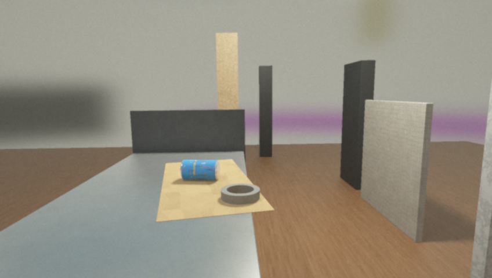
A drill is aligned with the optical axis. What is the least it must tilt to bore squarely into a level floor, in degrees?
Approximately 81°
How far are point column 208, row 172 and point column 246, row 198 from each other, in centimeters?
Approximately 23.2cm
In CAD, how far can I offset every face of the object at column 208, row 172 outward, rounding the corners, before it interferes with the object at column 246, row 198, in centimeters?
Approximately 11.3cm
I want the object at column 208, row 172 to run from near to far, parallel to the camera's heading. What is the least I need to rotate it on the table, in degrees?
Approximately 85°
